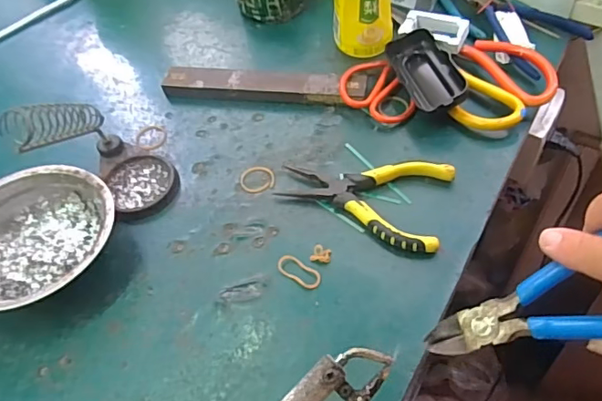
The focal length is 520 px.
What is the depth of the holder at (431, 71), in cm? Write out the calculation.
Opposite edges: (402, 34), (450, 108)
Physical size across the line of sight: about 8.7 cm
Size in pixels = sqrt((450 - 402)^2 + (108 - 34)^2) = 88 px
Distance = focal length * physical size / size in pixels = 520 * 8.7 / 88 = 51.4 cm
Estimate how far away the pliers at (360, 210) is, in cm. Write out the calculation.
Opposite edges: (275, 195), (455, 169)
Physical size across the line of sight: about 15.7 cm
Size in pixels = sqrt((455 - 275)^2 + (195 - 169)^2) = 182 px
Distance = focal length * physical size / size in pixels = 520 * 15.7 / 182 = 44.9 cm
